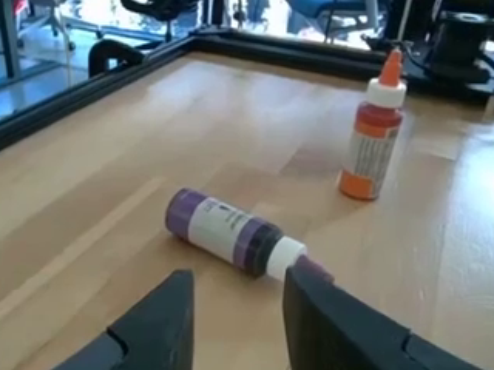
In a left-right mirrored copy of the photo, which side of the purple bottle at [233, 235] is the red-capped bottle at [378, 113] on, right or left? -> left
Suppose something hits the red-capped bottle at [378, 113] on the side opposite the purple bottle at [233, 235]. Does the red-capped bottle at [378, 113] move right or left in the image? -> left
